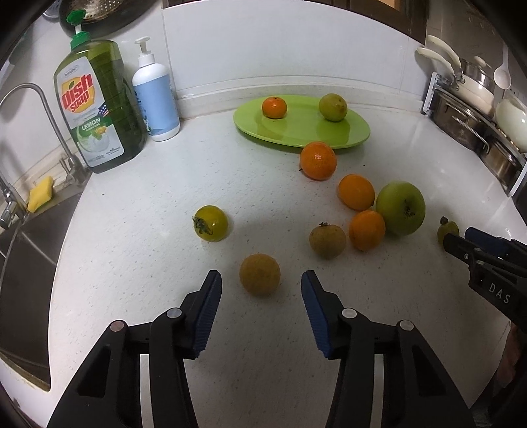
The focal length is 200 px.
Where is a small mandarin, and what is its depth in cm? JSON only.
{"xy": [274, 107], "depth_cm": 28.7}
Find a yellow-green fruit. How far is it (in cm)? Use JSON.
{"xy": [333, 107], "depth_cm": 27.3}
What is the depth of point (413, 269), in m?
0.142
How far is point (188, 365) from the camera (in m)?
0.106
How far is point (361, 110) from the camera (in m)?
0.371
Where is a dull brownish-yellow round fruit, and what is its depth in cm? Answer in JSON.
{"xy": [259, 273], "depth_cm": 12.5}
